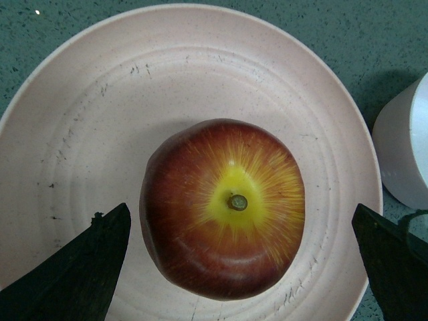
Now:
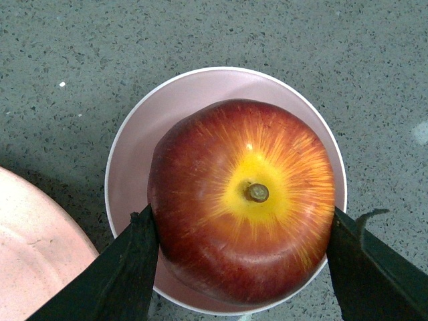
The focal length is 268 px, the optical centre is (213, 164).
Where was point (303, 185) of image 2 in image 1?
moved
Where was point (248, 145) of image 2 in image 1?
moved
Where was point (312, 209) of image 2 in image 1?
moved
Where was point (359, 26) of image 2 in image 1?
out of view
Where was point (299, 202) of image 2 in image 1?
moved
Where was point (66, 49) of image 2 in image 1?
[340, 16]
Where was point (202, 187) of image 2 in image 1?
moved
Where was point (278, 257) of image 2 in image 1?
moved
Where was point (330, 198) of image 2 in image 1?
moved
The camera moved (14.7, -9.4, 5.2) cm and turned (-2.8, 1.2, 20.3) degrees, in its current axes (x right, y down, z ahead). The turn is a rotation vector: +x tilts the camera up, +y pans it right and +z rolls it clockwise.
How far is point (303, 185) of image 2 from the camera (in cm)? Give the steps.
Match in image 1: it moved, so can't triangulate
Depth ≈ 8.7 cm
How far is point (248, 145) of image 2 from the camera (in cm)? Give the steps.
Match in image 1: it moved, so can't triangulate
Depth ≈ 8.7 cm
